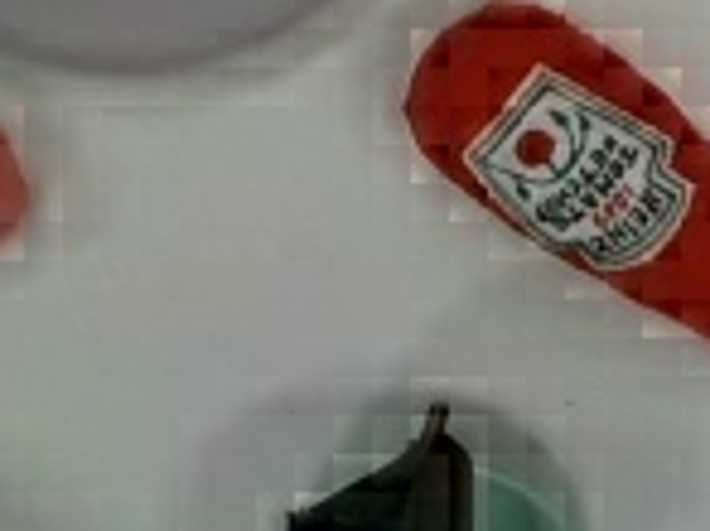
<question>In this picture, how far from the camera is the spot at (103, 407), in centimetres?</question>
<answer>~57 centimetres</answer>
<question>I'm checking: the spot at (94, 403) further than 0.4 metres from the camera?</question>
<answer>yes</answer>
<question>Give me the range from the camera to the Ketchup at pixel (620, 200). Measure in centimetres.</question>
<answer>~51 centimetres</answer>
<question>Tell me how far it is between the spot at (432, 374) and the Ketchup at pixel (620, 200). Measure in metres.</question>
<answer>~0.10 metres</answer>
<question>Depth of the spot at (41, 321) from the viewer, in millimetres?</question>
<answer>~567 millimetres</answer>
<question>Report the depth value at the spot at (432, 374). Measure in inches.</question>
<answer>~22 inches</answer>
